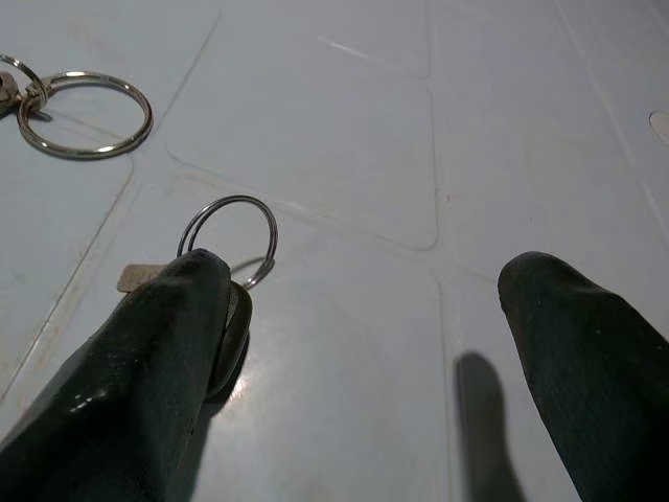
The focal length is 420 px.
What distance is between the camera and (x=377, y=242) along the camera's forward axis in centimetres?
15.4

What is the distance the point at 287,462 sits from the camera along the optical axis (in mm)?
106

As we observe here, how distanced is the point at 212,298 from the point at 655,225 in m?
0.22

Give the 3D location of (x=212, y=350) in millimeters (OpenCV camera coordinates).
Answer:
(-26, 24, 92)

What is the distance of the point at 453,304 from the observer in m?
0.15

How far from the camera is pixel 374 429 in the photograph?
0.381 ft

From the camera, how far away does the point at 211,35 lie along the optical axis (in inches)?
7.87

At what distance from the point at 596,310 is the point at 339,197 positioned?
0.341ft

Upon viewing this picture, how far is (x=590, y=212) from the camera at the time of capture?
0.20m

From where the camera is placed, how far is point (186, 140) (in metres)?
0.16

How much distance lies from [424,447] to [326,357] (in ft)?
0.12

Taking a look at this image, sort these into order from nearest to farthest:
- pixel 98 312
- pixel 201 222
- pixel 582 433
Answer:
pixel 582 433, pixel 98 312, pixel 201 222

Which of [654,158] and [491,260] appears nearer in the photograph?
[491,260]

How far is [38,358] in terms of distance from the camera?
105 mm

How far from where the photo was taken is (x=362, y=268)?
14.6cm

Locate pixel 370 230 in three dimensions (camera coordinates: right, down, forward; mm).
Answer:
(14, -4, 157)

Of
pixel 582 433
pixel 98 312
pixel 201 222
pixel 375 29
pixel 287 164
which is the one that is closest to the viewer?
pixel 582 433

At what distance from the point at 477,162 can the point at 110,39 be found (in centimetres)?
16.9

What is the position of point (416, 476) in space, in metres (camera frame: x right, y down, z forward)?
(0.022, 0.063, 0.112)

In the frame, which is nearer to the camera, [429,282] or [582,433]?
[582,433]

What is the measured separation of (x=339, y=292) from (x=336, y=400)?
0.112 feet

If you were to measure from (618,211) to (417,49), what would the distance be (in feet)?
0.45

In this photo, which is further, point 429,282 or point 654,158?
point 654,158
